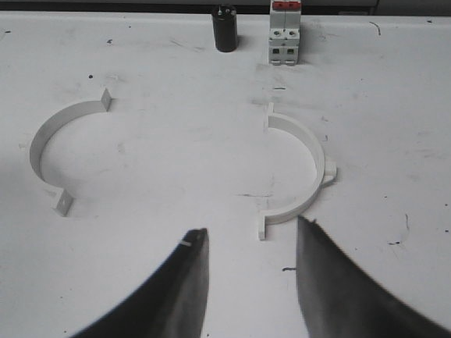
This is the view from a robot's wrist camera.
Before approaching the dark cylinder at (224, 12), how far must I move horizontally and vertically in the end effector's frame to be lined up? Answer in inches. Left 1.3 in, then up 2.5 in
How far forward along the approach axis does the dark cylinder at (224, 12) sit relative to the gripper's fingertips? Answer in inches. Around 15.3 in
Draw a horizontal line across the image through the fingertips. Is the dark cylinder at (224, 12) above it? Yes
